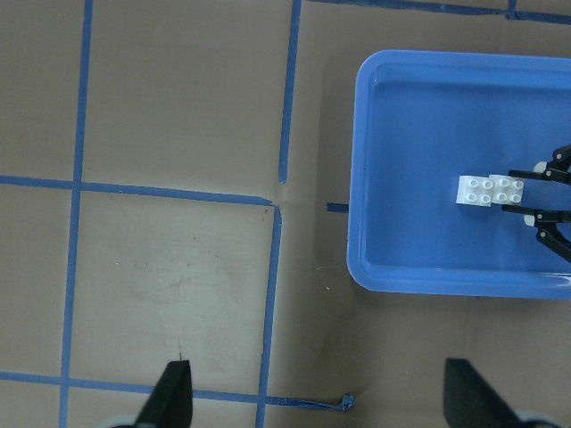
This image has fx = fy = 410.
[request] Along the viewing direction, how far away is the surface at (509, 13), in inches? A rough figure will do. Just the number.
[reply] 19
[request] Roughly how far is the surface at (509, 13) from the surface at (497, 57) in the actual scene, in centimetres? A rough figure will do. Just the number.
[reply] 8
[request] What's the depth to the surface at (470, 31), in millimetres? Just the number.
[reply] 474
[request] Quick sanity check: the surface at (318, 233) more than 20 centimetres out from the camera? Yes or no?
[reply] yes
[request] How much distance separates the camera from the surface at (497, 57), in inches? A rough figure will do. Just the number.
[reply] 17
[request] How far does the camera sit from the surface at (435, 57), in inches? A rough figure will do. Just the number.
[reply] 17
